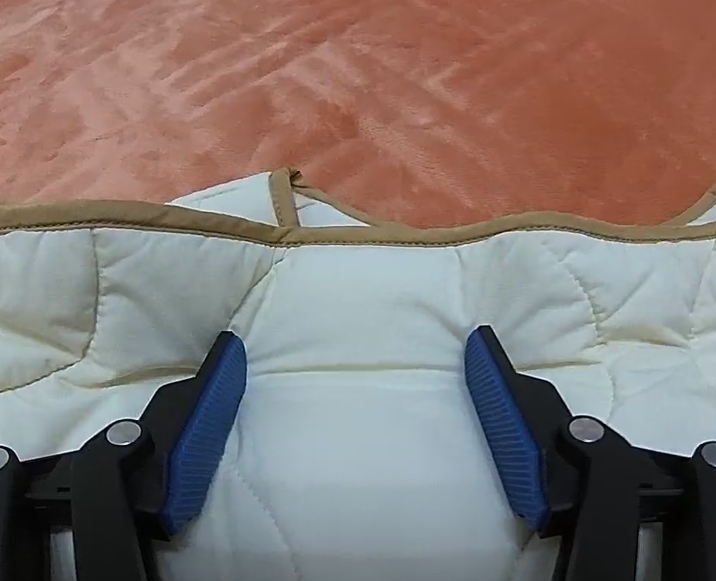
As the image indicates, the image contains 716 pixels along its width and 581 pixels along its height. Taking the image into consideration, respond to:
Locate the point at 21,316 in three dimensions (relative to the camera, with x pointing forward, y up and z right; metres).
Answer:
(0.101, -0.011, -0.087)

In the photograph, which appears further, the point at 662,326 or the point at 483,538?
the point at 662,326

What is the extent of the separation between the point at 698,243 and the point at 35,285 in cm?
19.1

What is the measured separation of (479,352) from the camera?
10.7 centimetres

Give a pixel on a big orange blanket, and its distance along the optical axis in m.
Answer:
(354,23), 0.212 m

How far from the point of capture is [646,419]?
102 millimetres

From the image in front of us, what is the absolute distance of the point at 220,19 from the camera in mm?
216

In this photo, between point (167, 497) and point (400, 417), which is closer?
point (167, 497)

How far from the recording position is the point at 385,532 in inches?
3.45

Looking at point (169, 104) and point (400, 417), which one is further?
point (169, 104)

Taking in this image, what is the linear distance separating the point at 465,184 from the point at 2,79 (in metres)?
0.261

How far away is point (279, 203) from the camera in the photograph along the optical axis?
0.138 meters

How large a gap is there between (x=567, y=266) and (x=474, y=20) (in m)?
0.163

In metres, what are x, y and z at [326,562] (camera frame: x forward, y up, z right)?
(0.083, -0.054, -0.006)

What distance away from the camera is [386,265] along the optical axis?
0.417ft

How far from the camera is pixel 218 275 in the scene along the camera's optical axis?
0.118 metres

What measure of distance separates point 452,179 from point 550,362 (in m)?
0.077

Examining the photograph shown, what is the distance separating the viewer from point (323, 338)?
0.391ft
